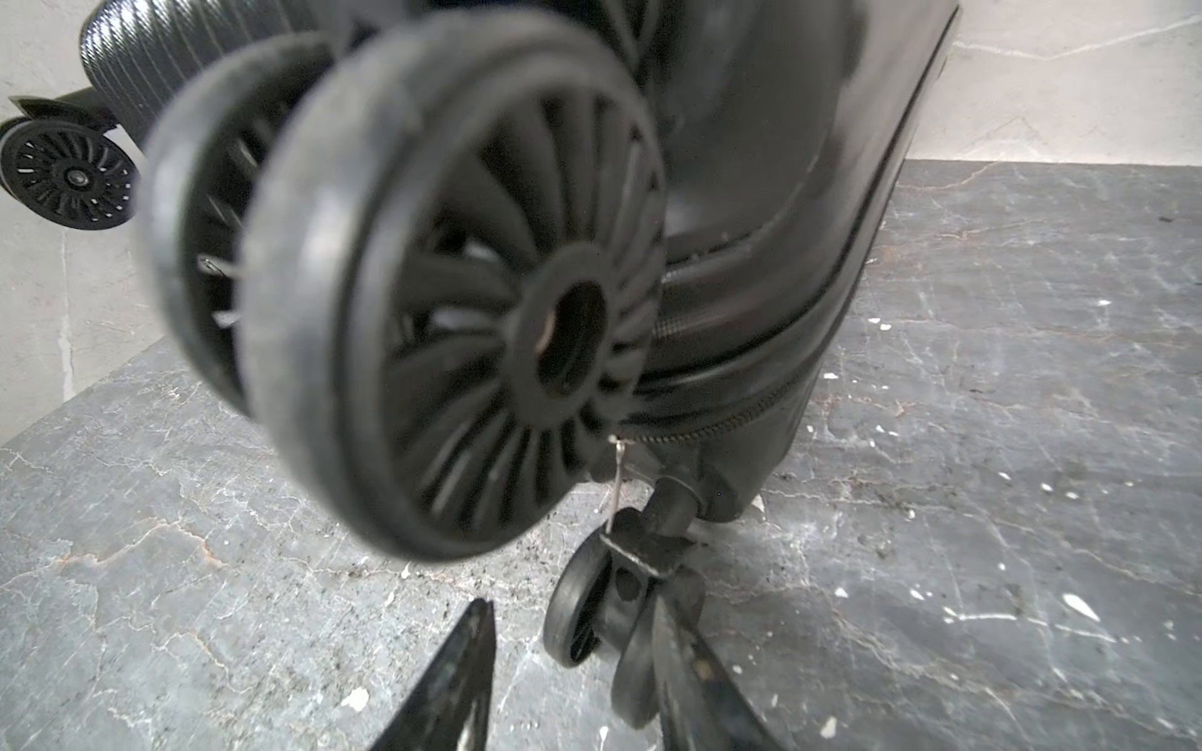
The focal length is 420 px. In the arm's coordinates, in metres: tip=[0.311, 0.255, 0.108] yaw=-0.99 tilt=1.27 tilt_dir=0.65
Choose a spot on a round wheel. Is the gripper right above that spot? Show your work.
Round wheel: pixel (85, 168)
Where the gripper would land: (618, 678)
Offset right in the picture ≈ -0.253 m
Offset up in the picture ≈ 0.192 m
Picture right, in the arm's axes = (cos(yaw), sin(yaw)) = (cos(-0.99), sin(-0.99)) = (0.549, -0.836)
Picture up, in the arm's axes = (-sin(yaw), cos(yaw)) = (0.836, 0.549)
Move = offset right · picture right + offset up · picture up = -0.253 · (0.549, -0.836) + 0.192 · (0.836, 0.549) = (0.022, 0.317) m
Target = tip + move = (0.311, 0.255) + (0.022, 0.317) = (0.333, 0.572) m
Length of the move = √(0.022² + 0.317²) = 0.318 m
Lined up (within 0.02 m)? 0.318 ≥ 0.02, so no
